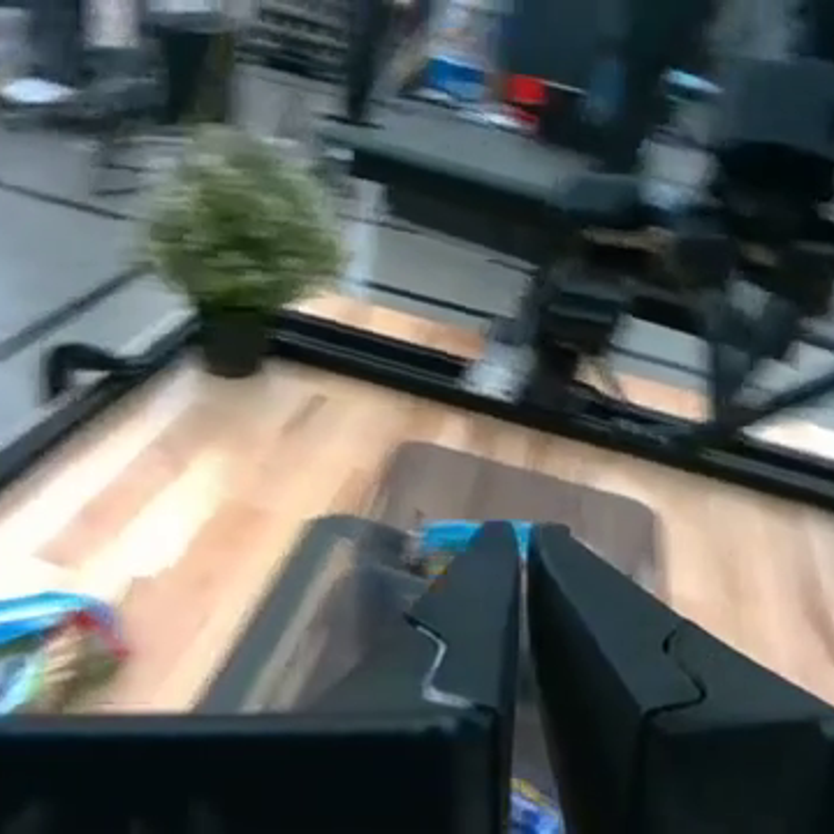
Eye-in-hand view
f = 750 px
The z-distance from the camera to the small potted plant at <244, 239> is 61.4 centimeters.
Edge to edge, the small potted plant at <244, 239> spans 13.7 centimeters.
